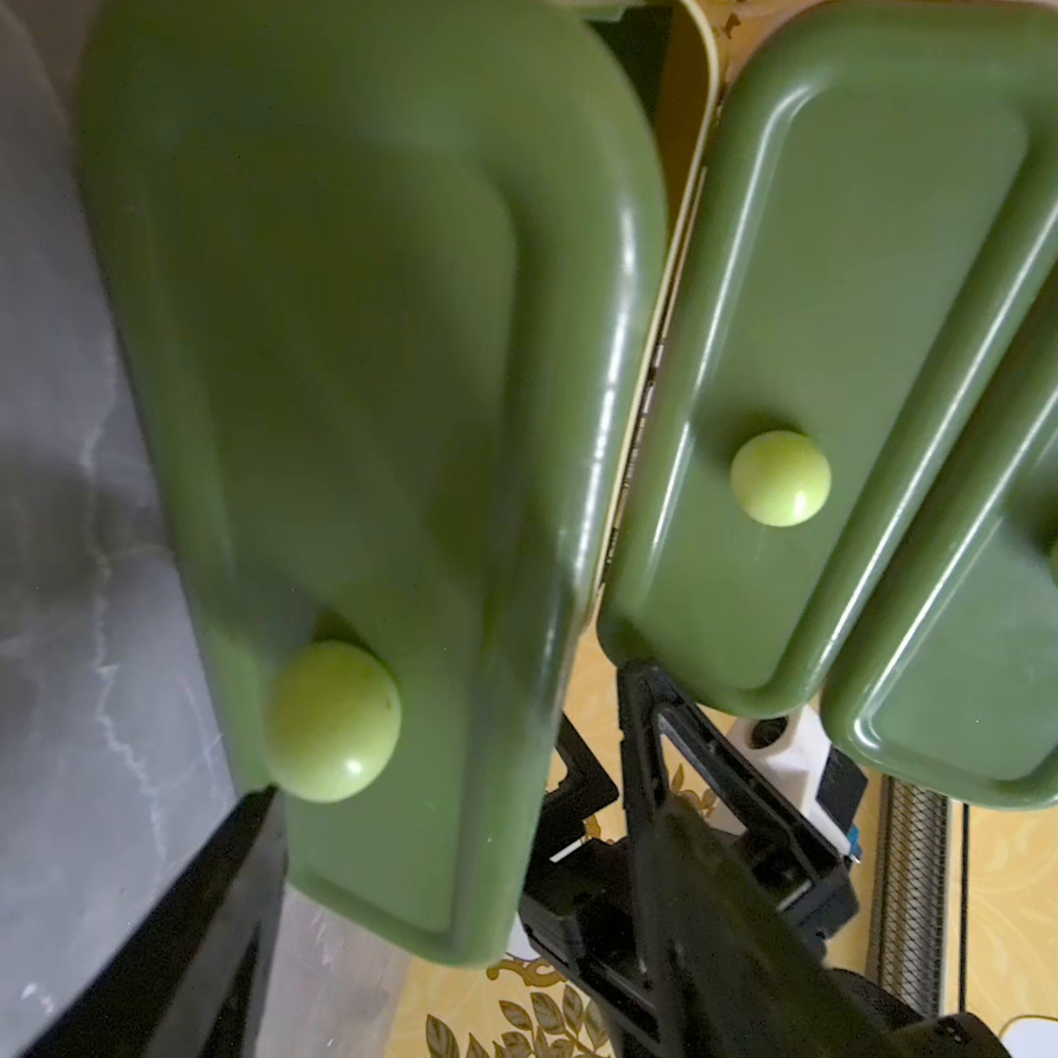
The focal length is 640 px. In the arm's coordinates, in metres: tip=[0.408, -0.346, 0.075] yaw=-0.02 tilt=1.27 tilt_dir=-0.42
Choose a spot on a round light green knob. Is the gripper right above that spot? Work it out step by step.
Round light green knob: pixel (331, 721)
Spot straight below the gripper: (330, 781)
Error right in the picture ≈ 0.006 m
Error up in the picture ≈ 0.007 m
Picture right, in the arm's axes = (cos(yaw), sin(yaw)) = (cos(-0.02), sin(-0.02)) = (1.000, -0.020)
Picture up, in the arm's axes = (-sin(yaw), cos(yaw)) = (0.020, 1.000)
Move = error right × picture right + error up × picture up = 0.006 × (1.000, -0.020) + 0.007 × (0.020, 1.000) = (0.006, 0.007) m
New position = tip + move = (0.408, -0.346) + (0.006, 0.007) = (0.414, -0.339) m
Length of the move = √(0.006² + 0.007²) = 0.009 m
Lined up (within 0.02 m)? 0.009 < 0.02, so yes
